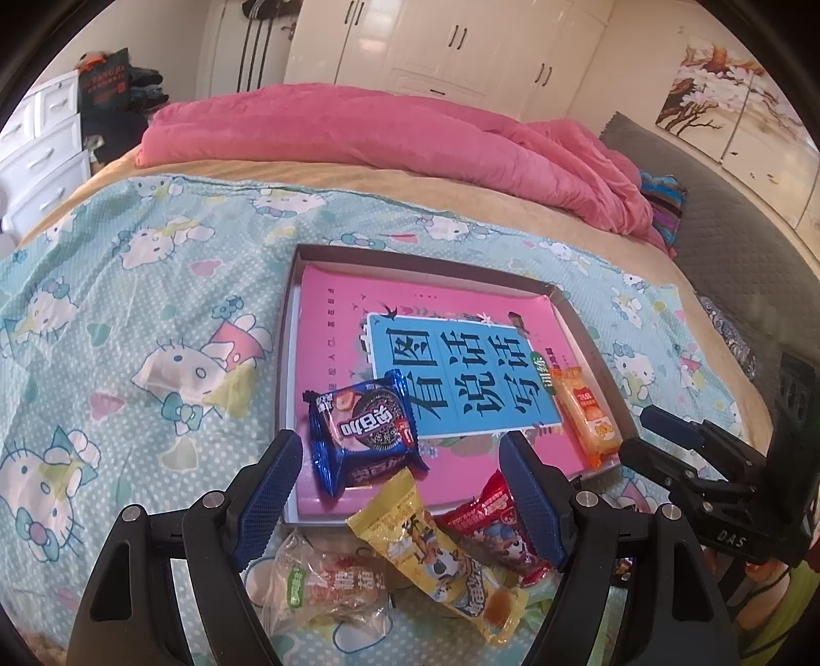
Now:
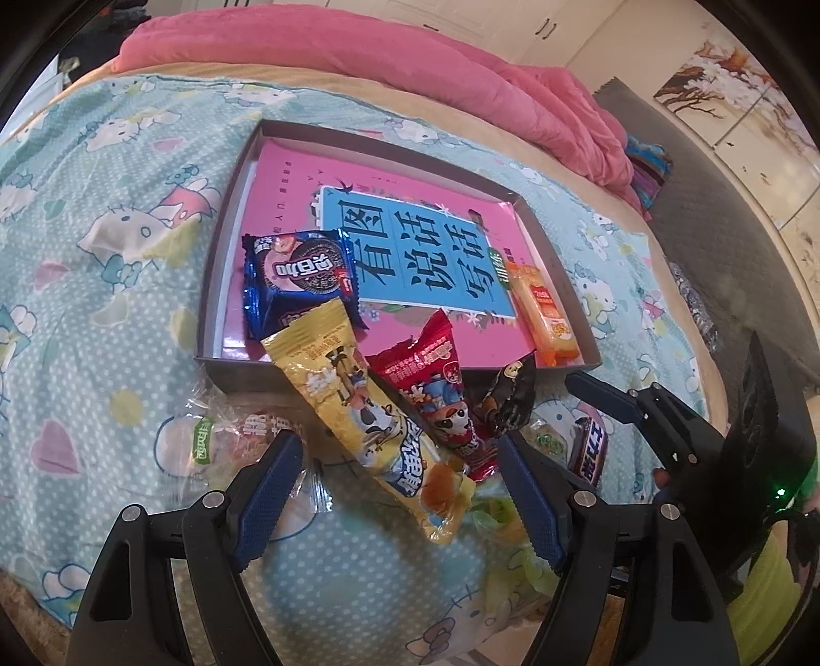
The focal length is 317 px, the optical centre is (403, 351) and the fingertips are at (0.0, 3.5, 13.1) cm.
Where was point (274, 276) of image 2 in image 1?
[341, 437]
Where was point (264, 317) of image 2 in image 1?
[335, 475]
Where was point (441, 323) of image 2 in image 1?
[497, 482]
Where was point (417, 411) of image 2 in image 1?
[478, 547]
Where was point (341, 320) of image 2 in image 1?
[410, 487]
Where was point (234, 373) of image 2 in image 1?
[316, 530]
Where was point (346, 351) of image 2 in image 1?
[418, 516]
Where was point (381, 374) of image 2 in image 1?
[447, 525]
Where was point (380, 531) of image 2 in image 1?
[446, 635]
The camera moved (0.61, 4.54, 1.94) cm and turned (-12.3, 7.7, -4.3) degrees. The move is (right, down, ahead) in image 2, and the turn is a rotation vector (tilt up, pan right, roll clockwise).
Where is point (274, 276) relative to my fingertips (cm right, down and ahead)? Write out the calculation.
Same point in image 1: (341, 437)
Lens distortion: too large to triangulate
Depth ≈ 14.8 cm
Right of the camera ≈ -6.5 cm
Down from the camera ≈ -3.8 cm
Offset = (right, down, depth) - fingertips = (-6.5, -3.8, 14.8) - (0.0, 3.5, 13.1) = (-6.5, -7.3, 1.7) cm
Is that point where the fingertips would close? no
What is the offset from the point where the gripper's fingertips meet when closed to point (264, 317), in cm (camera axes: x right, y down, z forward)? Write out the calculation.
Same point in image 1: (335, 475)
Lens distortion: too large to triangulate
Depth ≈ 14.6 cm
Right of the camera ≈ -6.9 cm
Down from the camera ≈ -1.7 cm
Offset = (right, down, depth) - fingertips = (-6.9, -1.7, 14.6) - (0.0, 3.5, 13.1) = (-6.9, -5.2, 1.5) cm
Is that point where the fingertips would close? no
